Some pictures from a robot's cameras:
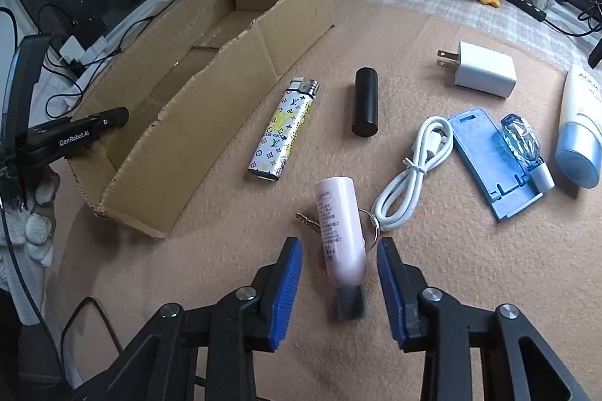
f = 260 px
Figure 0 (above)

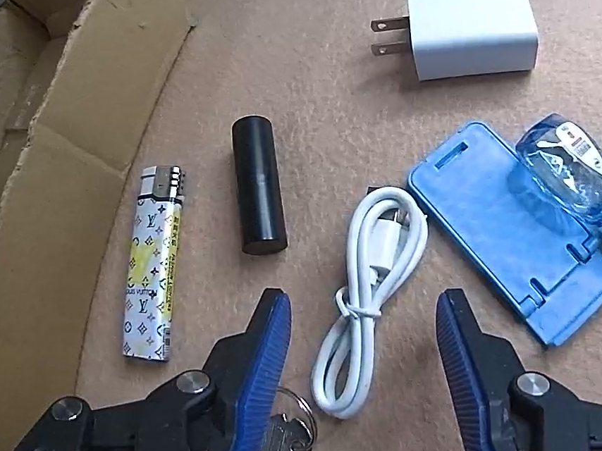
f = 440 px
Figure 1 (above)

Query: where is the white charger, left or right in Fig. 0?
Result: right
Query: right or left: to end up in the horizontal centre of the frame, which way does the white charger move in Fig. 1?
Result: left
